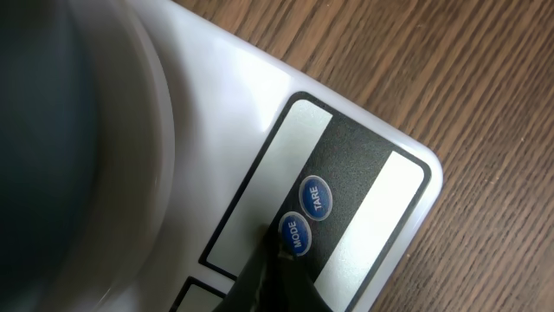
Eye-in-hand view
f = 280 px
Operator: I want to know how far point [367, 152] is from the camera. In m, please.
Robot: Around 0.095 m.
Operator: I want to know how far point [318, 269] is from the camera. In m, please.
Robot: Around 0.098 m.
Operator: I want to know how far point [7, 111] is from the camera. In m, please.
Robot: Around 0.084 m.
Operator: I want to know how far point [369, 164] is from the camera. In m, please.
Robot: Around 0.096 m.
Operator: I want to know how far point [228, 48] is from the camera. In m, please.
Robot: Around 0.094 m.
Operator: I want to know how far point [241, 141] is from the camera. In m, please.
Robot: Around 0.095 m.
